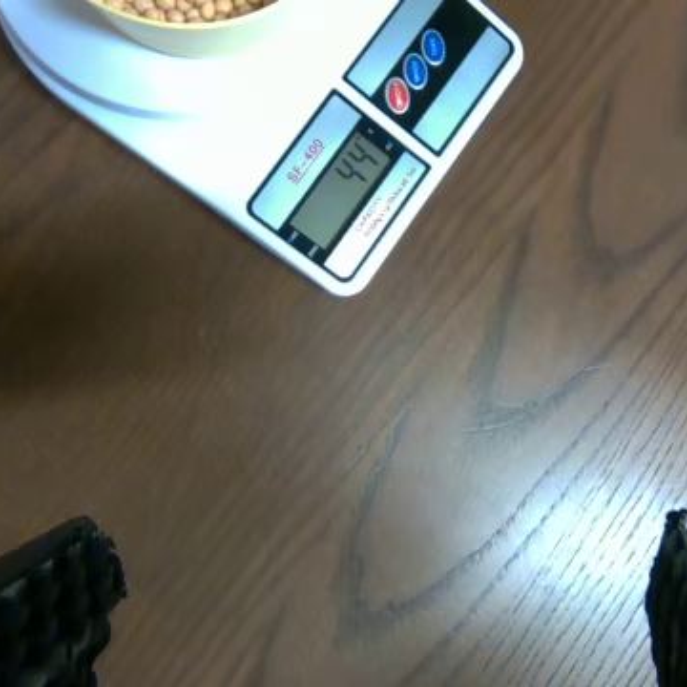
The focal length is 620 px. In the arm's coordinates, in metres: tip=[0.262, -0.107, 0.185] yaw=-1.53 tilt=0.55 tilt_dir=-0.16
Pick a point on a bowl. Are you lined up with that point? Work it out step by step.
Bowl: pixel (214, 39)
Where the gripper would land: (336, 449)
Offset right in the picture ≈ -0.050 m
Offset up in the picture ≈ 0.153 m
Picture right, in the arm's axes = (cos(yaw), sin(yaw)) = (cos(-1.53), sin(-1.53)) = (0.041, -0.999)
Picture up, in the arm's axes = (-sin(yaw), cos(yaw)) = (0.999, 0.041)
Move = offset right * picture right + offset up * picture up = -0.050 * (0.041, -0.999) + 0.153 * (0.999, 0.041) = (0.151, 0.056) m
Target = tip + move = (0.262, -0.107) + (0.151, 0.056) = (0.413, -0.051) m
Length of the move = sqrt(0.151^2 + 0.056^2) = 0.161 m
Lined up (within 0.02 m)? 0.161 >= 0.02, so no
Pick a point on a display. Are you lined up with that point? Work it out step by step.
Display: pixel (357, 165)
Where the gripper would land: (336, 449)
Offset right in the picture ≈ 0.005 m
Offset up in the picture ≈ 0.128 m
Picture right, in the arm's axes = (cos(yaw), sin(yaw)) = (cos(-1.53), sin(-1.53)) = (0.041, -0.999)
Picture up, in the arm's axes = (-sin(yaw), cos(yaw)) = (0.999, 0.041)
Move = offset right * picture right + offset up * picture up = 0.005 * (0.041, -0.999) + 0.128 * (0.999, 0.041) = (0.128, 0.000) m
Target = tip + move = (0.262, -0.107) + (0.128, 0.000) = (0.390, -0.107) m
Length of the move = sqrt(0.128^2 + 0.000^2) = 0.128 m
Lined up (within 0.02 m)? 0.128 >= 0.02, so no
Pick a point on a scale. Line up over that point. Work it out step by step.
Scale: pixel (312, 130)
Where the gripper would land: (336, 449)
Offset right in the picture ≈ -0.015 m
Offset up in the picture ≈ 0.141 m
Picture right, in the arm's axes = (cos(yaw), sin(yaw)) = (cos(-1.53), sin(-1.53)) = (0.041, -0.999)
Picture up, in the arm's axes = (-sin(yaw), cos(yaw)) = (0.999, 0.041)
Move = offset right * picture right + offset up * picture up = -0.015 * (0.041, -0.999) + 0.141 * (0.999, 0.041) = (0.140, 0.021) m
Target = tip + move = (0.262, -0.107) + (0.140, 0.021) = (0.402, -0.086) m
Length of the move = sqrt(0.140^2 + 0.021^2) = 0.142 m
Lined up before moving (within 0.02 m)? 0.142 >= 0.02, so no
